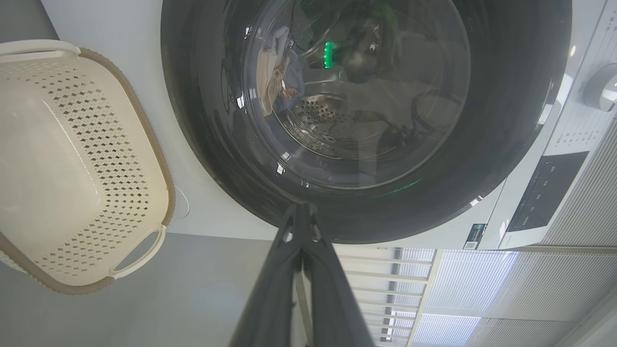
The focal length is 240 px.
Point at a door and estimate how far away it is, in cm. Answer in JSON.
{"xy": [511, 120], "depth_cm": 25.4}
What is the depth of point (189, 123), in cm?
33.2
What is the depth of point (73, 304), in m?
0.365
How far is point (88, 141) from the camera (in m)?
0.387
